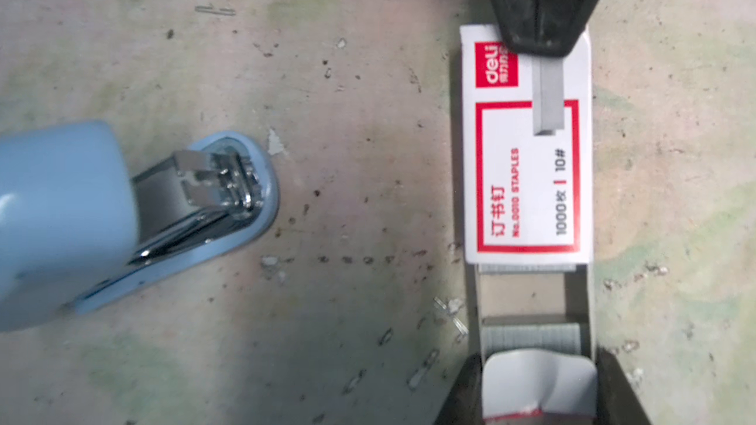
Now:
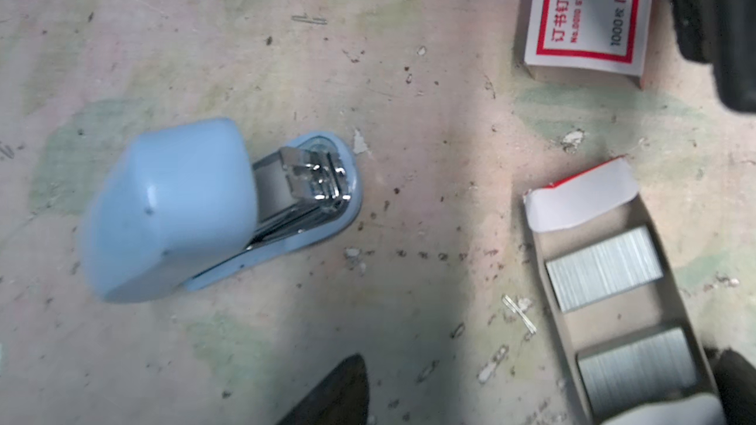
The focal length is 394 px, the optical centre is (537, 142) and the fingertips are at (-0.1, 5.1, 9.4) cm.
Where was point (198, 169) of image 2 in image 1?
[60, 180]
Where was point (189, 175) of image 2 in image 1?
[48, 186]
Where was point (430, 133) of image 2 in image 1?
[352, 130]
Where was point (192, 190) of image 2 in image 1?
[52, 204]
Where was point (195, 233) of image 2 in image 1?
[56, 252]
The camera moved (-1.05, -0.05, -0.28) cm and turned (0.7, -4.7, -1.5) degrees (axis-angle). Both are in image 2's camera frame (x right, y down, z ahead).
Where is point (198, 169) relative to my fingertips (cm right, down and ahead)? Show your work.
Same point in image 1: (60, 180)
Lens distortion: small
With the camera's turn undone = (60, 180) rotated by (-0.7, 4.7, 1.5) degrees = (131, 170)
Parallax in x = 131 - 198 = -67 px
Pixels from centre = 131 - 537 = -406 px
Depth = (focal length * move right - pixels from centre * move ahead) / parallax = (394 * (-1.05) - (-406) * (-0.28)) / (-67) = (-413.7 - 113.68) / (-67) = -527.38 / (-67) = 7.9 cm
Right of the camera = (x - centre x) * depth / focal length = (198 - 537) * 7.9 / 394 = -6.8 cm
Down from the camera = (y - centre y) * depth / focal length = (169 - 142) * 7.9 / 394 = 0.5 cm
Offset = (right, down, depth) - fingertips = (-6.8, 0.5, 7.9) - (-0.1, 5.1, 9.4) = (-6.7, -4.6, -1.5) cm
If I closed now, would that point be between the fingertips? no
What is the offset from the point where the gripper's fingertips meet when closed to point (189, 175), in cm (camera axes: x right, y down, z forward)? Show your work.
Same point in image 1: (48, 186)
Lens distortion: small
With the camera's turn undone = (48, 186) rotated by (-0.7, 4.7, 1.5) degrees = (121, 175)
Parallax in x = 121 - 189 = -68 px
Pixels from centre = 121 - 537 = -416 px
Depth = (focal length * move right - pixels from centre * move ahead) / parallax = (394 * (-1.05) - (-416) * (-0.28)) / (-68) = (-413.7 - 116.48) / (-68) = -530.18 / (-68) = 7.8 cm
Right of the camera = (x - centre x) * depth / focal length = (189 - 537) * 7.8 / 394 = -6.9 cm
Down from the camera = (y - centre y) * depth / focal length = (175 - 142) * 7.8 / 394 = 0.7 cm
Offset = (right, down, depth) - fingertips = (-6.9, 0.7, 7.8) - (-0.1, 5.1, 9.4) = (-6.8, -4.4, -1.6) cm
If I closed now, would that point be between the fingertips? no
